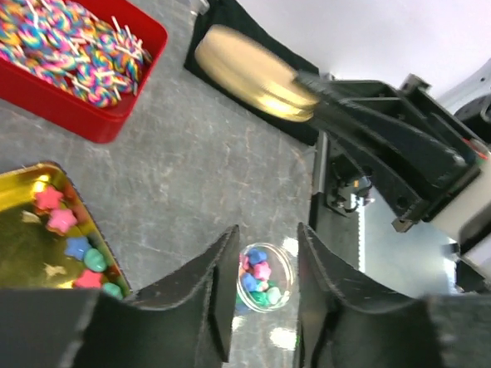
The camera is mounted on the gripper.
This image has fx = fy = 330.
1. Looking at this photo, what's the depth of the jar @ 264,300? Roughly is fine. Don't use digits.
forty centimetres
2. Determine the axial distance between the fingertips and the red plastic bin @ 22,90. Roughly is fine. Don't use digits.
twenty centimetres
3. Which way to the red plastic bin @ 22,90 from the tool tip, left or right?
left
